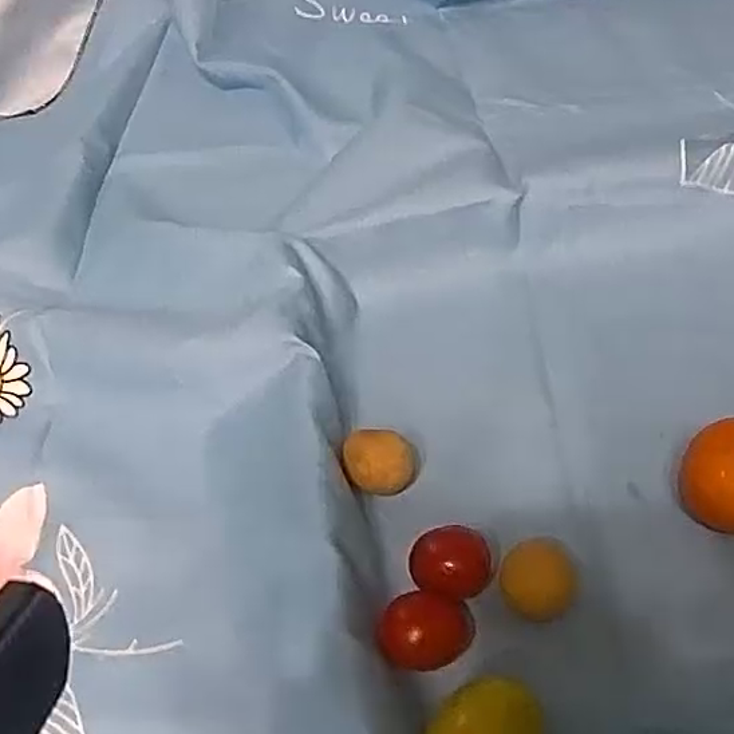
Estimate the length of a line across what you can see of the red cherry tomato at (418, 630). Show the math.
True size ≈ 3.2 cm
Opposite edges: (377, 630), (473, 630)
Size in the image = 473 - 377 = 96 px
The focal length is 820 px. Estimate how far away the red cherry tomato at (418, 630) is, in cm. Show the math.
Distance from the camera = focal length · true size / size in the image = 820 · 3.2 / 96 = 27.3 cm
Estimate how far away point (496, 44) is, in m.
0.54
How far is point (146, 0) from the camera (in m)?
0.54
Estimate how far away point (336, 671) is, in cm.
23.8
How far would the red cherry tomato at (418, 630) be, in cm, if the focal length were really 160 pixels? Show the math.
Distance from the camera = focal length · true size / size in the image = 160 · 3.2 / 96 = 5.3 cm
